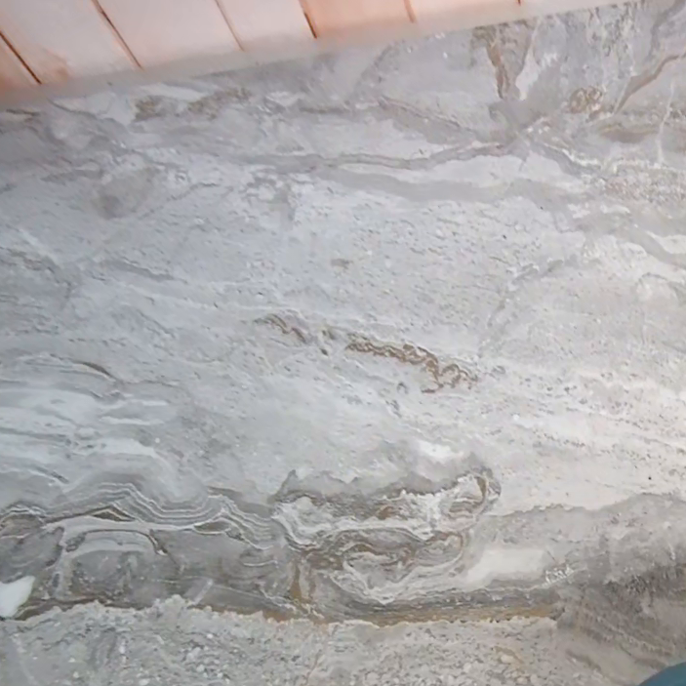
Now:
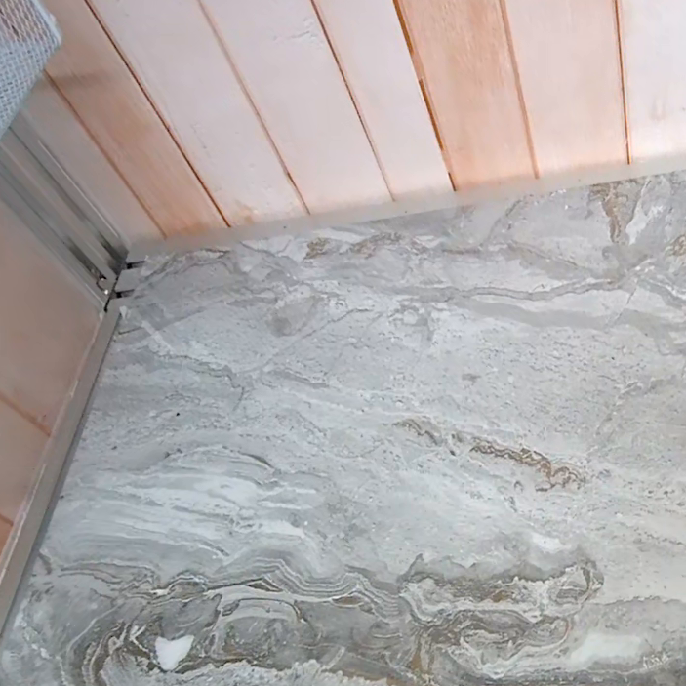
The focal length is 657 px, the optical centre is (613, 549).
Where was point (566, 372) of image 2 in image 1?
[452, 254]
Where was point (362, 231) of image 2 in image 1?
[202, 87]
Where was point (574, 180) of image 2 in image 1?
[454, 22]
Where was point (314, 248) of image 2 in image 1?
[145, 108]
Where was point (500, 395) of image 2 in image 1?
[376, 284]
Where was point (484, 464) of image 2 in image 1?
[362, 364]
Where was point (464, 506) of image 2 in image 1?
[341, 414]
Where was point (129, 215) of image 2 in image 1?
out of view
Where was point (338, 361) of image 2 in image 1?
[182, 248]
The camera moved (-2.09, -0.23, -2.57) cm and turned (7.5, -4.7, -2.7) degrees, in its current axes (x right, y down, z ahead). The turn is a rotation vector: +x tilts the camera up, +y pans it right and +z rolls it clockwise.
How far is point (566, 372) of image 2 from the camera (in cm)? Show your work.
Match in image 1: (452, 254)
Lens distortion: small, but non-square pixels can throw off triangulation
Depth ~ 38.5 cm
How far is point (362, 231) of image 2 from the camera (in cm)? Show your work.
Match in image 1: (202, 87)
Lens distortion: small, but non-square pixels can throw off triangulation
Depth ~ 46.2 cm
